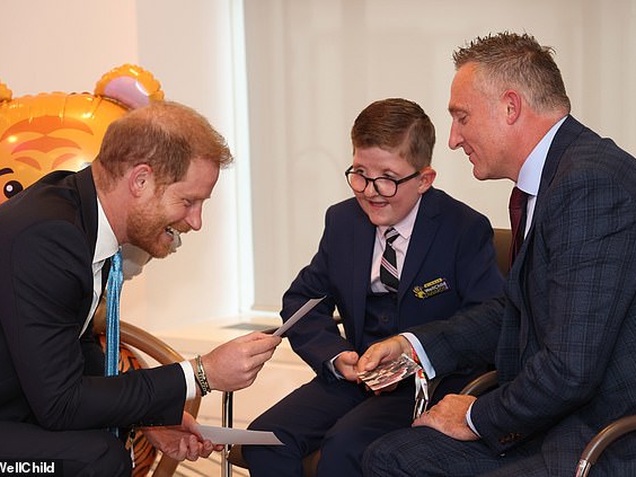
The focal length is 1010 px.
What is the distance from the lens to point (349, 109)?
510 centimetres

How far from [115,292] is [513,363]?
1.08 meters

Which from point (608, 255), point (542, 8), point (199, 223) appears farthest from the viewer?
point (542, 8)

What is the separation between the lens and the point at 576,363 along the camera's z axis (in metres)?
2.22

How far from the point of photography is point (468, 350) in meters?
2.98

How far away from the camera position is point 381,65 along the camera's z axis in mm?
4973

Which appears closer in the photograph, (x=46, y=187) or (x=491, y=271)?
(x=46, y=187)

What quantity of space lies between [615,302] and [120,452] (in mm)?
1259

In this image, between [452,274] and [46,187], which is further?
[452,274]

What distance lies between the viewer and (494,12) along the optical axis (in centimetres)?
463

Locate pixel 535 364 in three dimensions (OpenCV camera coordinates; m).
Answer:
(0.49, 0.29, 2.30)

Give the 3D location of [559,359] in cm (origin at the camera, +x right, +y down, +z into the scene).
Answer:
(54, 27, 224)

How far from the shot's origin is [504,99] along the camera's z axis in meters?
2.55

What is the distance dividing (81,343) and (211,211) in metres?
2.38

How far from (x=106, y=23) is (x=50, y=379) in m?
2.86

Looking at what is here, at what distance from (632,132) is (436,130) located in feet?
3.01

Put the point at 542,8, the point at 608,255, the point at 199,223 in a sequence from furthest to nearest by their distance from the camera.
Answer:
the point at 542,8, the point at 199,223, the point at 608,255

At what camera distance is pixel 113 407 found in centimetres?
248

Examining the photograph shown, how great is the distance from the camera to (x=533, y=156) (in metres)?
2.55

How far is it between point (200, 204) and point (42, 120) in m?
1.38

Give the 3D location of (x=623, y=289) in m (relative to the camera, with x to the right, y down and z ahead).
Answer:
(0.66, 0.11, 2.20)

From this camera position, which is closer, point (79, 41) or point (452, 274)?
point (452, 274)

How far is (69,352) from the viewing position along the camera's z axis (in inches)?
95.5
